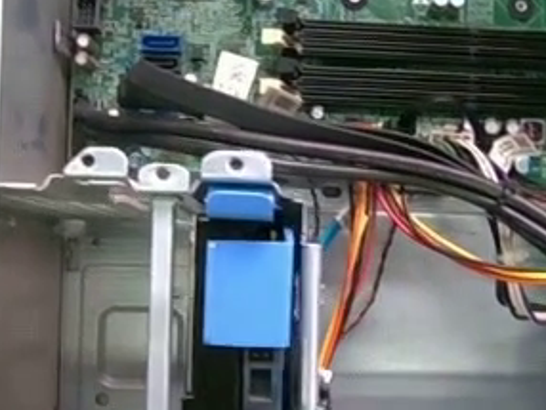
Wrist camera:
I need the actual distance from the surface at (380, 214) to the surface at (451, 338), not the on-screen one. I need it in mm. 66 millimeters
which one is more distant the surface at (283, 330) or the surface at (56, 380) the surface at (56, 380)
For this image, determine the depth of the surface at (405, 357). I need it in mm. 340 millimeters
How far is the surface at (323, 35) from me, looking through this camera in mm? 328 millimeters
